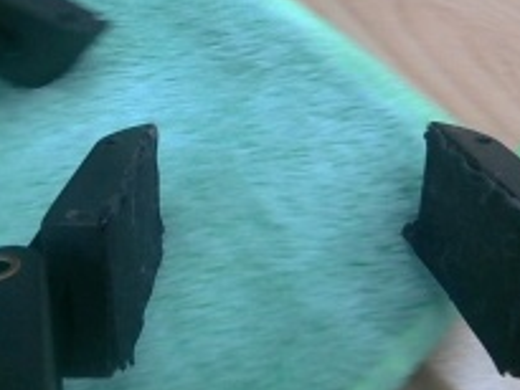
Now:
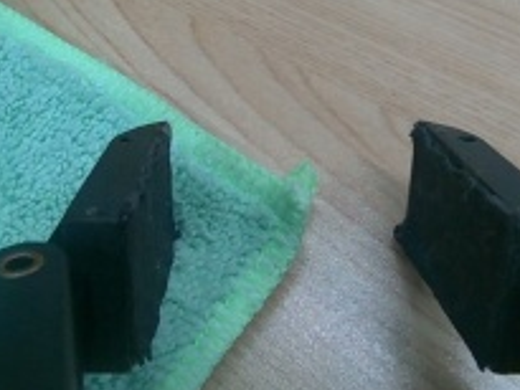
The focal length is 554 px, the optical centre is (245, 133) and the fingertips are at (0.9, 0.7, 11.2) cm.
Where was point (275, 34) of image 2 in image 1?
[479, 25]
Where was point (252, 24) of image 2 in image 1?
[456, 12]
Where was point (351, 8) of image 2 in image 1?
out of view
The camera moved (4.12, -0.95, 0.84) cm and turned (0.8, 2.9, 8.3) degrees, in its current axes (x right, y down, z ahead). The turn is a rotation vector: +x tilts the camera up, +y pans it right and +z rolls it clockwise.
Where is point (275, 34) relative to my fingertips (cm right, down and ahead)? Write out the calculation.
Match in image 1: (479, 25)
Lens distortion: small
With the camera's turn undone = (479, 25) rotated by (-0.8, -2.9, -8.3) degrees = (429, 5)
Shift in x = 429 - 275 = 154 px
Pixels from centre = 429 - 245 = 184 px
Depth = (focal length * move right - pixels from centre * move ahead) / shift = (554 * 4.12 - 184 * 0.84) / 154 = (2282.48 - 154.56) / 154 = 2127.92 / 154 = 13.8 cm
Right of the camera = (x - centre x) * depth / focal length = (275 - 245) * 13.8 / 554 = 0.7 cm
Down from the camera = (y - centre y) * depth / focal length = (34 - 133) * 13.8 / 554 = -2.5 cm
From the fingertips = (right, down, depth) - fingertips = (0.7, -2.5, 13.8) - (0.9, 0.7, 11.2) = (-0.2, -3.2, 2.6) cm
Would the fingertips close on that exact spot? no
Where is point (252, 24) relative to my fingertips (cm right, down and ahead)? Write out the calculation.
Match in image 1: (456, 12)
Lens distortion: small
With the camera's turn undone = (456, 12) rotated by (-0.8, -2.9, -8.3) degrees = (405, -5)
Shift in x = 405 - 252 = 153 px
Pixels from centre = 405 - 245 = 160 px
Depth = (focal length * move right - pixels from centre * move ahead) / shift = (554 * 4.12 - 160 * 0.84) / 153 = (2282.48 - 134.4) / 153 = 2148.08 / 153 = 14.0 cm
Right of the camera = (x - centre x) * depth / focal length = (252 - 245) * 14.0 / 554 = 0.2 cm
Down from the camera = (y - centre y) * depth / focal length = (24 - 133) * 14.0 / 554 = -2.8 cm
From the fingertips = (right, down, depth) - fingertips = (0.2, -2.8, 14.0) - (0.9, 0.7, 11.2) = (-0.7, -3.5, 2.8) cm
Would the fingertips close on that exact spot? no
